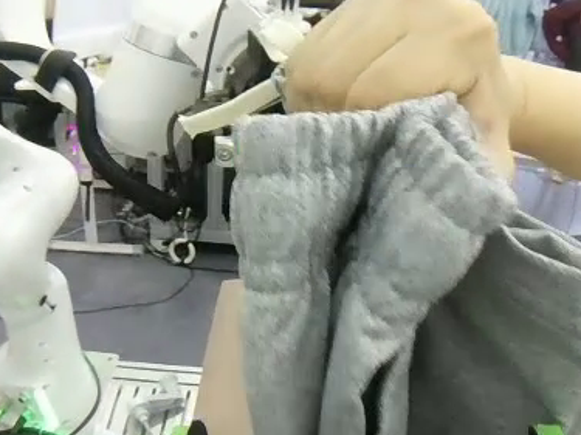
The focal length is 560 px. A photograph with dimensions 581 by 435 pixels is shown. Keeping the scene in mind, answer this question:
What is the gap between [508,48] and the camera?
3630 millimetres

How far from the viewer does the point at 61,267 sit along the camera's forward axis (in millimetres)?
2530

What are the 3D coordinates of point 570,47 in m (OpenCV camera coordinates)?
(1.916, -1.257, 3.499)

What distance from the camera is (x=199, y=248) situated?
2676 mm

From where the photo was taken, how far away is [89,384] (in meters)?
0.844

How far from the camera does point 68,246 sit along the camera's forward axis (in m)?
2.684

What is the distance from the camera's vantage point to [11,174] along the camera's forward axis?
670 mm

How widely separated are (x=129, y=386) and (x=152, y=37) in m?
0.626

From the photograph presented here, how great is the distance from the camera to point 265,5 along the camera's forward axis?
428 mm

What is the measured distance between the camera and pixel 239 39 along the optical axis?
1.443 feet

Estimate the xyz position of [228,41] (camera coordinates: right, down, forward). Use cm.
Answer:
(-5.2, -14.3, 44.1)

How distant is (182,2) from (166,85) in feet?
0.246

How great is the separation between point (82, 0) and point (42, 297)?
5.610 feet

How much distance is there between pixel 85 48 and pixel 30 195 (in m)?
1.629

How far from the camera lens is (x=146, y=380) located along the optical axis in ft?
2.993

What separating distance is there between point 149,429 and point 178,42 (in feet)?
1.977

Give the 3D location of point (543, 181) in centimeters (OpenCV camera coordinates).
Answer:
(189.6, -30.4, 396.5)
